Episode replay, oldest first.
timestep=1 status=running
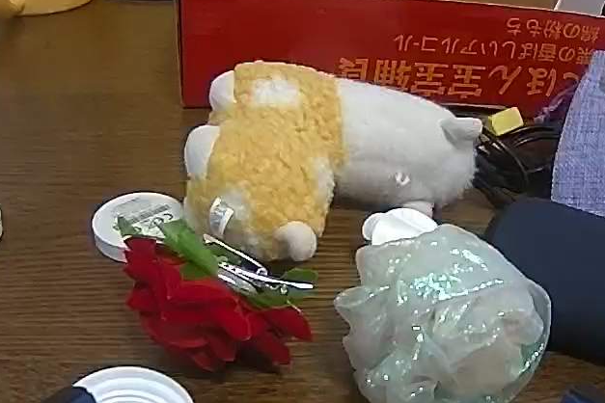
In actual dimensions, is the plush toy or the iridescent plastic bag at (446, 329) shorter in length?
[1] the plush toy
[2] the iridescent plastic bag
2
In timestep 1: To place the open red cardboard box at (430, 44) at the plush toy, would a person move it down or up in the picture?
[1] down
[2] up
1
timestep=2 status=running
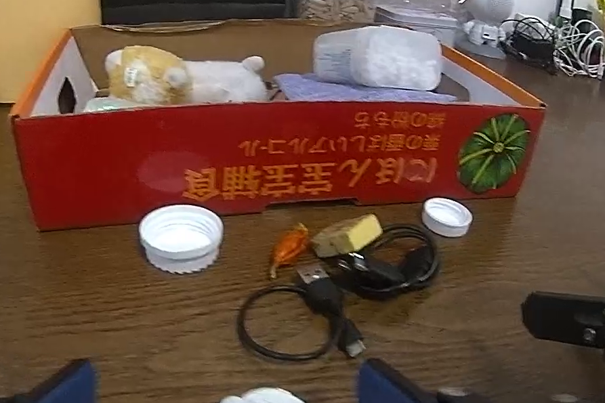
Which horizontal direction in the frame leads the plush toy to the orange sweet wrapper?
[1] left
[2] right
2
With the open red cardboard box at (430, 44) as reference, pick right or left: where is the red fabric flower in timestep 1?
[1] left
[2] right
1
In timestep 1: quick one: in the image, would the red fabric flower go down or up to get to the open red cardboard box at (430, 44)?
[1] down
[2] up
2
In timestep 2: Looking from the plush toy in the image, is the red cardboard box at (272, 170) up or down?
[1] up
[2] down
2
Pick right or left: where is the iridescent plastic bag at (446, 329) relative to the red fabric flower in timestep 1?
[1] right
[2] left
1
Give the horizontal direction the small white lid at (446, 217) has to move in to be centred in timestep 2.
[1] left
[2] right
1
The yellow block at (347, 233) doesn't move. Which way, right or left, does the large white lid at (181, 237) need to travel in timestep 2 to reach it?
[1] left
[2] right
2
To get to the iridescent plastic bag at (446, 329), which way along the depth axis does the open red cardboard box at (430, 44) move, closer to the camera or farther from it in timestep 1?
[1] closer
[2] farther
1
